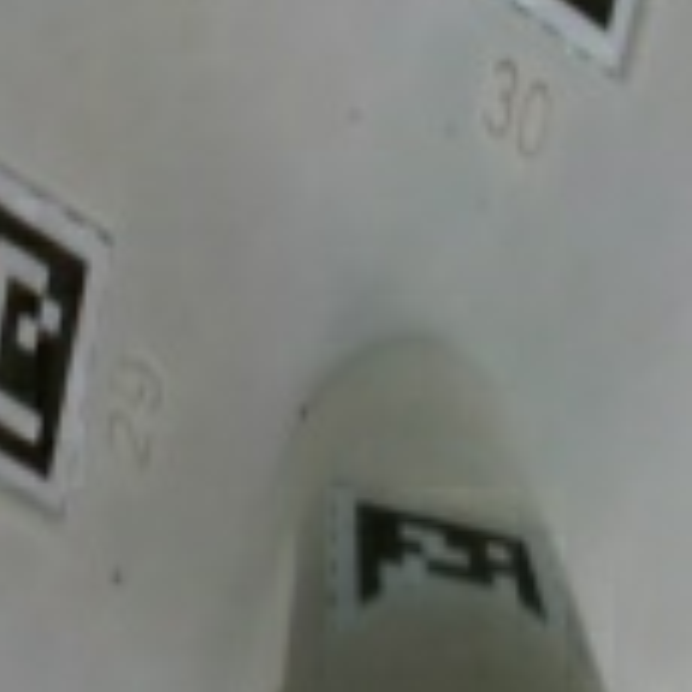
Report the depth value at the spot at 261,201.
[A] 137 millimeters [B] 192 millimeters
A
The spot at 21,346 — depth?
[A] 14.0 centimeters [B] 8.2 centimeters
A
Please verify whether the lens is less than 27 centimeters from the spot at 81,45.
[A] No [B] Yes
B
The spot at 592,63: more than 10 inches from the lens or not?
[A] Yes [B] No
B
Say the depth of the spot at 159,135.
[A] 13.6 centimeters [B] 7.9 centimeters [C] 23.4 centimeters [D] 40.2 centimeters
A
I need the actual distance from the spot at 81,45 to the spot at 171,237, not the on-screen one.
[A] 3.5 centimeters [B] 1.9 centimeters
B
